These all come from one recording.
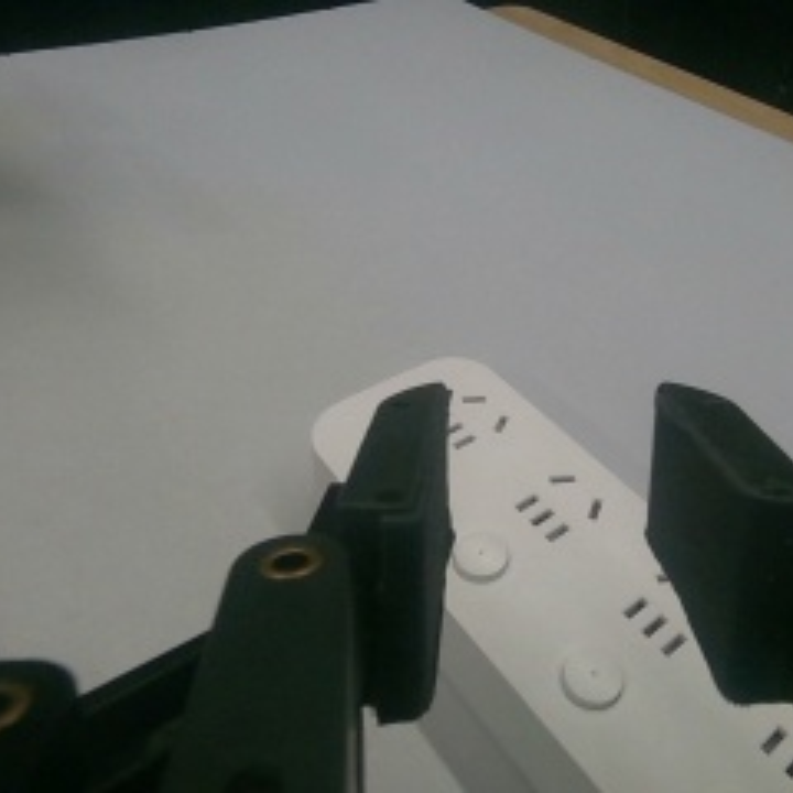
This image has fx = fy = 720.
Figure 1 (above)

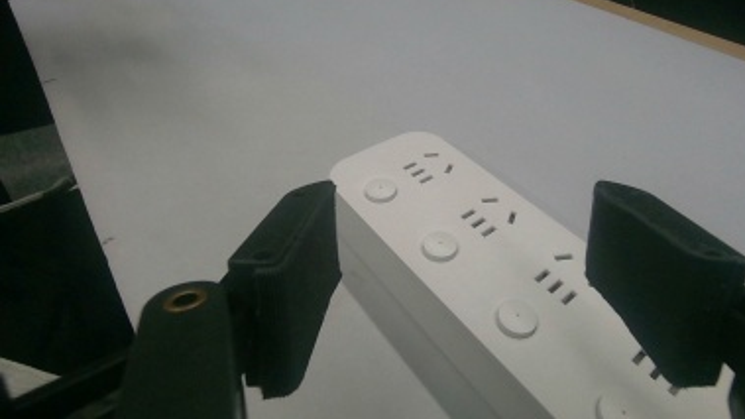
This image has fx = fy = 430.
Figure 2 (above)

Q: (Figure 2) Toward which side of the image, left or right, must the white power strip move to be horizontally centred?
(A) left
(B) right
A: (A) left
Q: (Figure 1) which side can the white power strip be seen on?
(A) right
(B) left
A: (A) right
